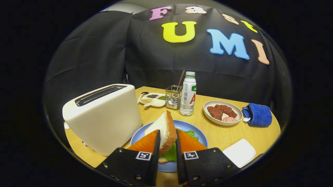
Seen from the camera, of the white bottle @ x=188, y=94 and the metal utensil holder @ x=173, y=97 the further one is the metal utensil holder.
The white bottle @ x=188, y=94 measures 5.4 cm across.
